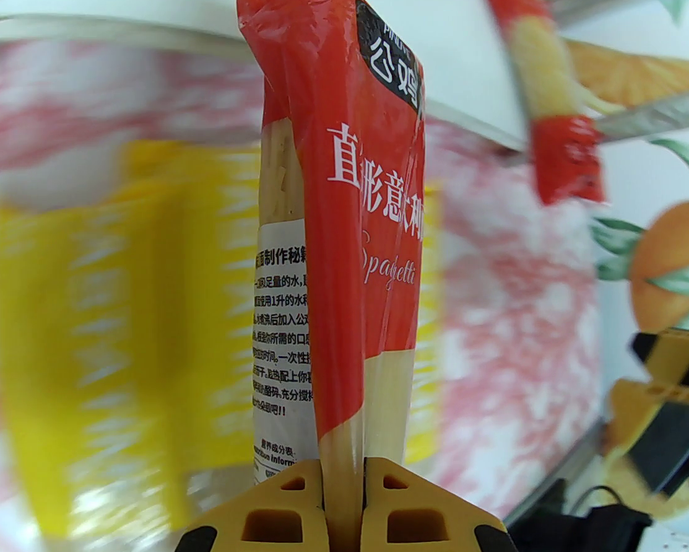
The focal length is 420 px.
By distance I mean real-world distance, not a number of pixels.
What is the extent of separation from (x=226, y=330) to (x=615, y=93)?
72.0cm

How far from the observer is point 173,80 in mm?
197

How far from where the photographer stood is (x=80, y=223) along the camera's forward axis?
0.452ft

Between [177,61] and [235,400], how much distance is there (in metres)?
0.183

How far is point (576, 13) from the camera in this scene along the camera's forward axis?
0.545m

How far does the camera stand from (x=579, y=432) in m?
0.503

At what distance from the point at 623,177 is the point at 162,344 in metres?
0.699

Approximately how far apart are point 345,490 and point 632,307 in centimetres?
68.7

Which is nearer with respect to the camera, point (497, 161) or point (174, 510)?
point (174, 510)

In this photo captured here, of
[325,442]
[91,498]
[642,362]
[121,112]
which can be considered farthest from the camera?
[642,362]

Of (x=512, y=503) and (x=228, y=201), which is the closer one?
(x=228, y=201)

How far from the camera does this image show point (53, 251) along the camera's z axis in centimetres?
13.2

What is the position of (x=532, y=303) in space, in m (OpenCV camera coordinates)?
(0.200, 0.030, 0.414)

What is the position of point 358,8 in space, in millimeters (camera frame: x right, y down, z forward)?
(3, -62, 82)

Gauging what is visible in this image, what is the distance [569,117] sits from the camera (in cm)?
28.6

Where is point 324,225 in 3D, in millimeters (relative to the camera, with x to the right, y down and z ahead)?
(-3, -9, 72)

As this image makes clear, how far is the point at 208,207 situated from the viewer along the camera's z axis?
177 mm

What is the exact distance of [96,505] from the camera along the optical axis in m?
0.136

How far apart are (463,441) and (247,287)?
9.40 inches

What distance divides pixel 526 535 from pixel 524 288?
28.5 cm

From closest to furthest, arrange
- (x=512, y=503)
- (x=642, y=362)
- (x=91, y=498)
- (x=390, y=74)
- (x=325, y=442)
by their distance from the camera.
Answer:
(x=325, y=442)
(x=390, y=74)
(x=91, y=498)
(x=642, y=362)
(x=512, y=503)

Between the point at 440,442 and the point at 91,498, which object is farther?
the point at 440,442

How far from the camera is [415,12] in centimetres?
23.5
